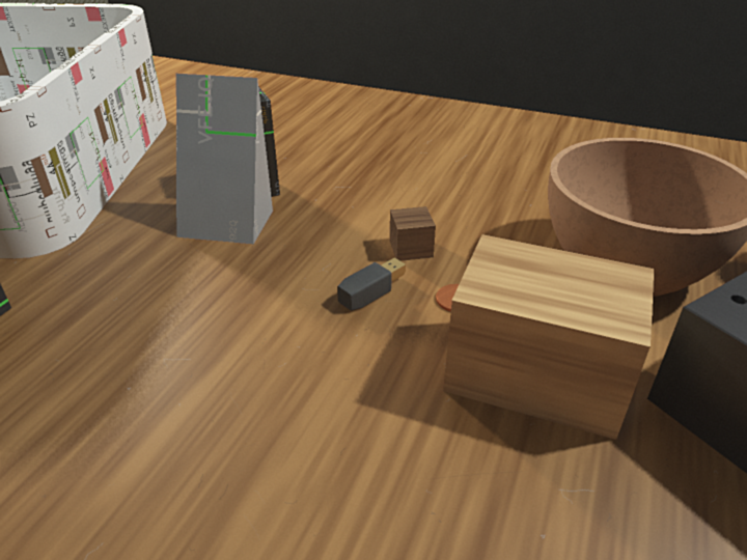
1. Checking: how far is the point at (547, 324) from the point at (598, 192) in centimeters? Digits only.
15.3
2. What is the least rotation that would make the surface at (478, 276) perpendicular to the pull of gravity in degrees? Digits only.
0
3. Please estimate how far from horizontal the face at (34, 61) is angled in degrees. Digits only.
90
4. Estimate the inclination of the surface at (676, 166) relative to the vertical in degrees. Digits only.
7
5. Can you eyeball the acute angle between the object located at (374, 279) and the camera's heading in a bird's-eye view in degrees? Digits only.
47
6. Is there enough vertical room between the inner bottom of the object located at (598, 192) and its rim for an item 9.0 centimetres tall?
no
